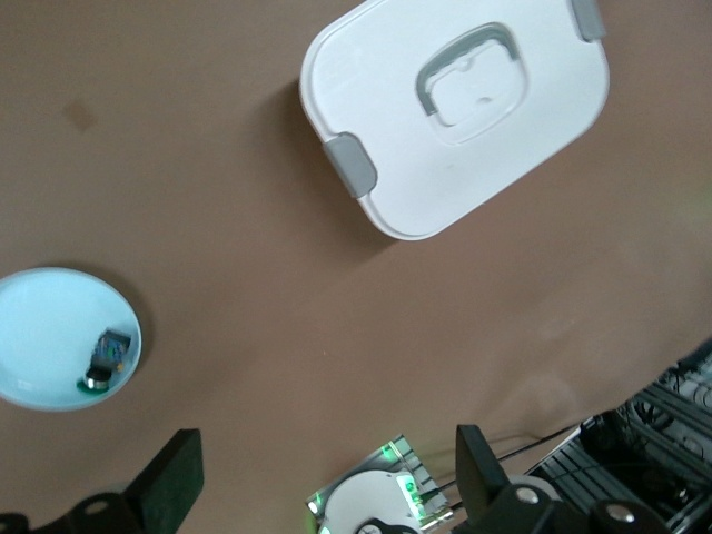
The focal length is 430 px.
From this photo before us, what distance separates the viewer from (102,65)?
481 millimetres

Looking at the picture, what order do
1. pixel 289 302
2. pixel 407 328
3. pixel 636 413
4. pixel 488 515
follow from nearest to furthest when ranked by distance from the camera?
pixel 488 515 < pixel 289 302 < pixel 407 328 < pixel 636 413

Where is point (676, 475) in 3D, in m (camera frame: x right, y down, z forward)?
(0.875, 0.562, 1.180)

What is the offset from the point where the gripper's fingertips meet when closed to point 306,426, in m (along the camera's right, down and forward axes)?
(-0.073, 0.182, 0.514)

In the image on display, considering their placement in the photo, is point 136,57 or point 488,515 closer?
point 488,515

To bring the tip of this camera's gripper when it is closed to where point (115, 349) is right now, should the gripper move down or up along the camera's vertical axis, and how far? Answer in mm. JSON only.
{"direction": "down", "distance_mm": 36}

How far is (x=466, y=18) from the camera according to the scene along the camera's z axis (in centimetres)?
43.7

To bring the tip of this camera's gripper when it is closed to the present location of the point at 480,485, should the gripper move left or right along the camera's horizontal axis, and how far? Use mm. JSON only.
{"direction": "right", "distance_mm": 44}

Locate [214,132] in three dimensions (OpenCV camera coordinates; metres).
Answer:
(-0.180, -0.172, 0.531)

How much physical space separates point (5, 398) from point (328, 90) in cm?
55.3

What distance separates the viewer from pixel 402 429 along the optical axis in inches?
28.88

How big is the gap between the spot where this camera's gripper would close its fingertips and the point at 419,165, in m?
0.357

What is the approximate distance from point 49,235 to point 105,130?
0.466 feet

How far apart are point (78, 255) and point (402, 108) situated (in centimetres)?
42.4

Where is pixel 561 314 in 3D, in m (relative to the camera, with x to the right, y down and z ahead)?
(0.359, 0.075, 0.765)

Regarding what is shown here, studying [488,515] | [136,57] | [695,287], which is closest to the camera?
[488,515]

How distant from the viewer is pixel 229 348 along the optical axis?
61.0 centimetres

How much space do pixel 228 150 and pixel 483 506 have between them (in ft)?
1.696

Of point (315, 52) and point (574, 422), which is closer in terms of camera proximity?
point (315, 52)

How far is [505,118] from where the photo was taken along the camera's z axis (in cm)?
47.7

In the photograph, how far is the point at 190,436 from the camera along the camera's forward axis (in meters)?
0.141

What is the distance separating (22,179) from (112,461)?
0.393m

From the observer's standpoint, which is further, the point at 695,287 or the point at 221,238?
the point at 695,287

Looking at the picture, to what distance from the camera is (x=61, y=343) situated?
0.544 meters

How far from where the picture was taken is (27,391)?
0.541 metres

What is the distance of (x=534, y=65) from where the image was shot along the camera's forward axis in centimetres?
46.8

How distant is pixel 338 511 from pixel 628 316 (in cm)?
63.5
